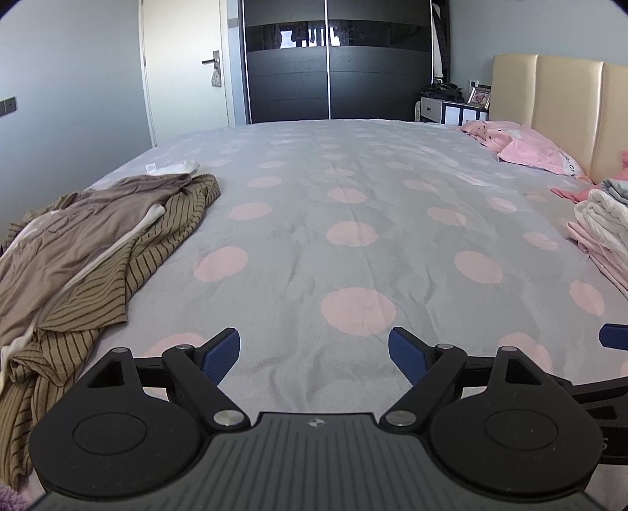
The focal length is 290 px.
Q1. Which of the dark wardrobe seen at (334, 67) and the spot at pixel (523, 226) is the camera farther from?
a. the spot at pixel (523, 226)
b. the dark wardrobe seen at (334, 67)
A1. b. the dark wardrobe seen at (334, 67)

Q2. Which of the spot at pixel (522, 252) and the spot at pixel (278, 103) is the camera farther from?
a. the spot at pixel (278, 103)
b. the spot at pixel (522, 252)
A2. a. the spot at pixel (278, 103)

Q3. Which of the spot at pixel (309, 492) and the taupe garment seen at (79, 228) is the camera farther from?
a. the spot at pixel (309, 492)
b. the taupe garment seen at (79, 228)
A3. b. the taupe garment seen at (79, 228)

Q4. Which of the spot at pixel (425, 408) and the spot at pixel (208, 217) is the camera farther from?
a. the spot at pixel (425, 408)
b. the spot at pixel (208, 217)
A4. b. the spot at pixel (208, 217)

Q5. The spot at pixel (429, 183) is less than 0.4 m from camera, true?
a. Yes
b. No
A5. b. No

